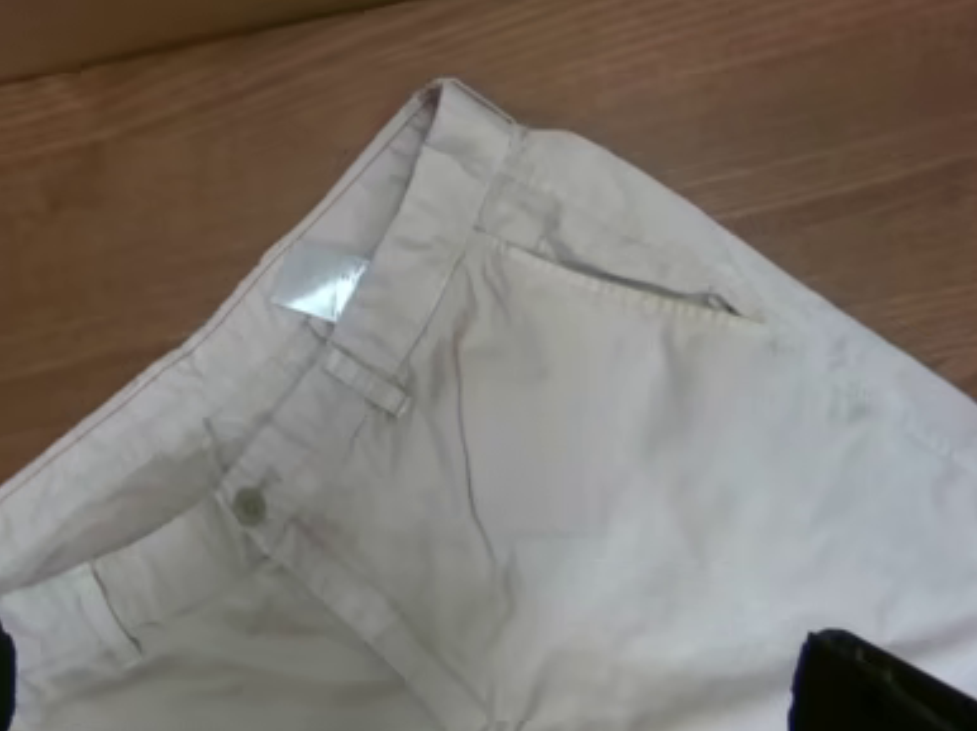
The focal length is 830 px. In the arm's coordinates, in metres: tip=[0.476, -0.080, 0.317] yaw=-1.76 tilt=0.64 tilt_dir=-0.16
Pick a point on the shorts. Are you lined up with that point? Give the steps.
Shorts: pixel (413, 572)
Spot straight below the gripper: (414, 554)
Error right in the picture ≈ 0.000 m
Error up in the picture ≈ -0.009 m
Picture right, in the arm's axes = (cos(yaw), sin(yaw)) = (cos(-1.76), sin(-1.76)) = (-0.188, -0.982)
Picture up, in the arm's axes = (-sin(yaw), cos(yaw)) = (0.982, -0.188)
Move = error right * picture right + error up * picture up = 0.000 * (-0.188, -0.982) + (-0.009) * (0.982, -0.188) = (-0.009, 0.002) m
Target = tip + move = (0.476, -0.080) + (-0.009, 0.002) = (0.467, -0.078) m
Distance to move = sqrt((-0.009)^2 + 0.002^2) = 0.009 m
Lined up (within 0.02 m)? 0.009 < 0.02, so yes
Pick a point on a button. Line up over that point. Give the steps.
Button: pixel (249, 502)
Spot straight below the gripper: (414, 554)
Error right in the picture ≈ -0.084 m
Error up in the picture ≈ 0.025 m
Picture right, in the arm's axes = (cos(yaw), sin(yaw)) = (cos(-1.76), sin(-1.76)) = (-0.188, -0.982)
Picture up, in the arm's axes = (-sin(yaw), cos(yaw)) = (0.982, -0.188)
Move = error right * picture right + error up * picture up = -0.084 * (-0.188, -0.982) + 0.025 * (0.982, -0.188) = (0.040, 0.078) m
Target = tip + move = (0.476, -0.080) + (0.040, 0.078) = (0.516, -0.002) m
Distance to move = sqrt(0.040^2 + 0.078^2) = 0.088 m
Lined up before the move (within 0.02 m)? 0.088 >= 0.02, so no
